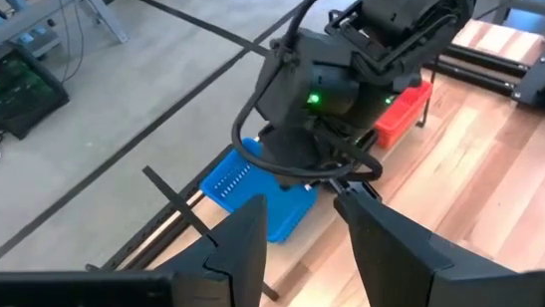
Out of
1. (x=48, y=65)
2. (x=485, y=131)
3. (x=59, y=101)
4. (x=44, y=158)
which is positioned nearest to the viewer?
(x=485, y=131)

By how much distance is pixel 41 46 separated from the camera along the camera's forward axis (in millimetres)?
2581

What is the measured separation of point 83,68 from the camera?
2.745 meters

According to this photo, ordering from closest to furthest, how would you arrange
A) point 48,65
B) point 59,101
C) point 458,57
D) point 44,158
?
point 458,57, point 44,158, point 59,101, point 48,65

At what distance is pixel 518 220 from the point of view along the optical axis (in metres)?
0.457

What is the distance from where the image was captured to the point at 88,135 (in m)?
2.210

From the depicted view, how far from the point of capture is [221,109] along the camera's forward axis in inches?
79.57

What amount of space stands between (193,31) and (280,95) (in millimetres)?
2679

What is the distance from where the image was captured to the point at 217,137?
1.889 meters

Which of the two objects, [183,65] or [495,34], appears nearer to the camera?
[495,34]

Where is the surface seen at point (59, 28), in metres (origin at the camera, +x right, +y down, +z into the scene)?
(-1.839, -1.080, 2.775)

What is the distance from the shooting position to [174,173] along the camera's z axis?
1807mm

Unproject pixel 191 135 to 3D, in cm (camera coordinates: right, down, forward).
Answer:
(-48.6, -11.2, 195.5)

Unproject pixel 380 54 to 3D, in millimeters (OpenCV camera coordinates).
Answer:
(84, -77, 248)

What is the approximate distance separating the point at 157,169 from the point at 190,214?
1577 mm

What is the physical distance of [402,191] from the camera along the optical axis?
528 mm

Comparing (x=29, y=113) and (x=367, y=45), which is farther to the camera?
(x=29, y=113)

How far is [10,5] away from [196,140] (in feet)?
5.888

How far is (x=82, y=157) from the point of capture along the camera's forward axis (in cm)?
208.8

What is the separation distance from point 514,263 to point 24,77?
286.8 centimetres

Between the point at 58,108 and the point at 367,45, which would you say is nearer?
the point at 367,45

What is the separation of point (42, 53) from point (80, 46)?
14.60 inches

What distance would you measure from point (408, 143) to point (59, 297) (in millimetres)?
608
